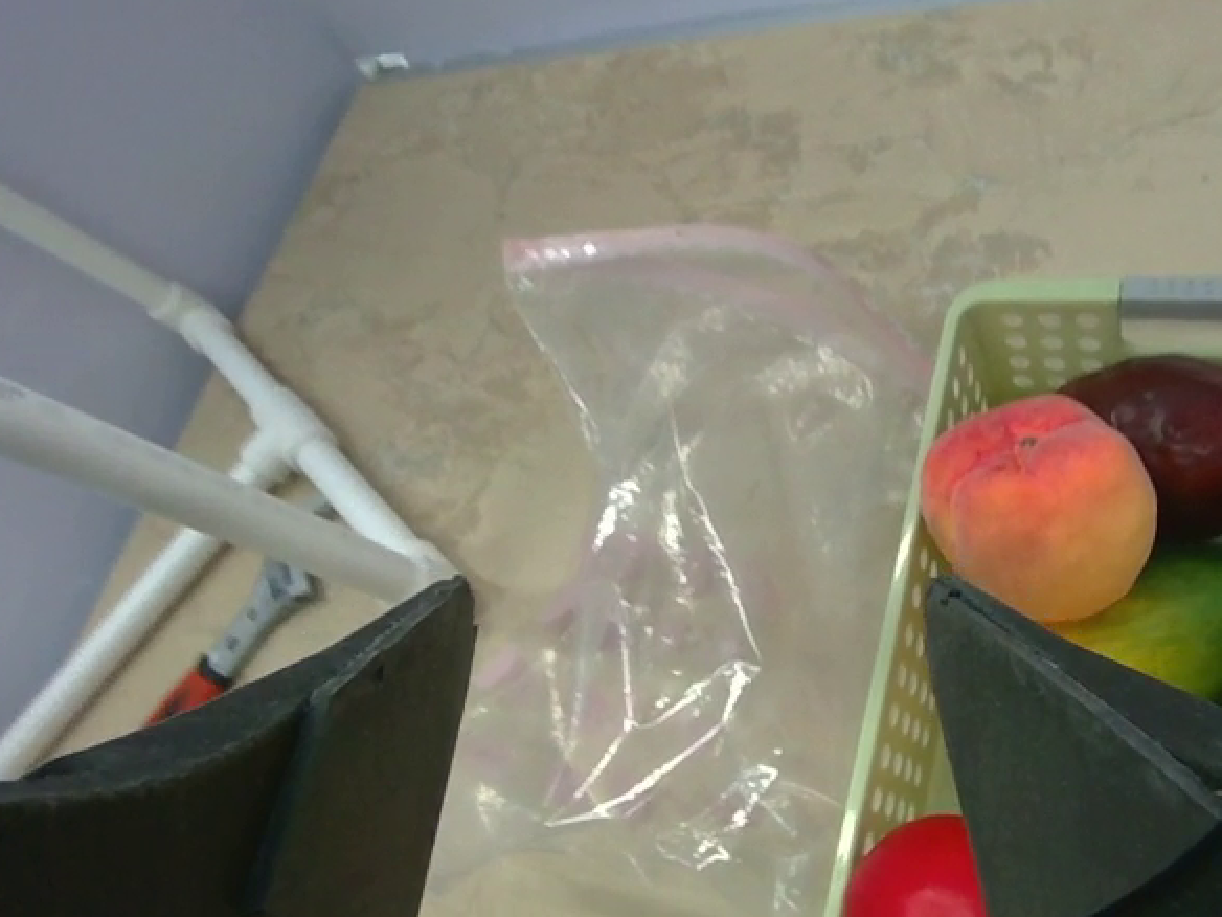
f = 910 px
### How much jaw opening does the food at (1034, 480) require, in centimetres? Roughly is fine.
7 centimeters

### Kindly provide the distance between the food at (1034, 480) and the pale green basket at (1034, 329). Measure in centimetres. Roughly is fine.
11 centimeters

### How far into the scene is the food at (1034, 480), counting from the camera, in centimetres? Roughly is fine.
29 centimeters

